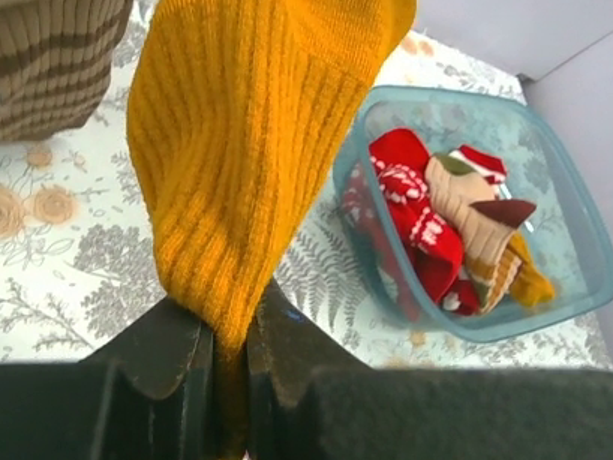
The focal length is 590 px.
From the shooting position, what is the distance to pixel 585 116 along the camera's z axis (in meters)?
0.895

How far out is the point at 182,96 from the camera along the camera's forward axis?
4.11 inches

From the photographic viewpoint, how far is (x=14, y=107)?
0.315 metres

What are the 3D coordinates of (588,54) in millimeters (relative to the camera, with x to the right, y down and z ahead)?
(417, -262, 907)

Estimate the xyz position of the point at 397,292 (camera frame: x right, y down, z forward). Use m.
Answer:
(0.078, 0.054, 0.526)

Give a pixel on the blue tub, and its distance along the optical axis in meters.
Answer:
[571, 206], 0.732 meters

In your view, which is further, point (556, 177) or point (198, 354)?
point (556, 177)

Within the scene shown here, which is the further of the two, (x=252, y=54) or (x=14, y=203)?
(x=14, y=203)

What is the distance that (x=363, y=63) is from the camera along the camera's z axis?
0.112 metres

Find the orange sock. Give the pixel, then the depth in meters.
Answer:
(264,99), 0.097 meters

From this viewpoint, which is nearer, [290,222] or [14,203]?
[290,222]

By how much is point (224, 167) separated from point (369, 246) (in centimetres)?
45.0

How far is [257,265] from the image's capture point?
0.315ft

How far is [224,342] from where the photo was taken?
93 millimetres

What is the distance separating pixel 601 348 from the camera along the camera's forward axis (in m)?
0.771

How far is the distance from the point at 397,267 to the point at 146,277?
7.97 inches

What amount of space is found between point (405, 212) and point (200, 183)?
431mm

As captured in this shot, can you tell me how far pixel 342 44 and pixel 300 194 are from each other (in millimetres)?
29

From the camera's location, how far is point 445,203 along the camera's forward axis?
0.547 m
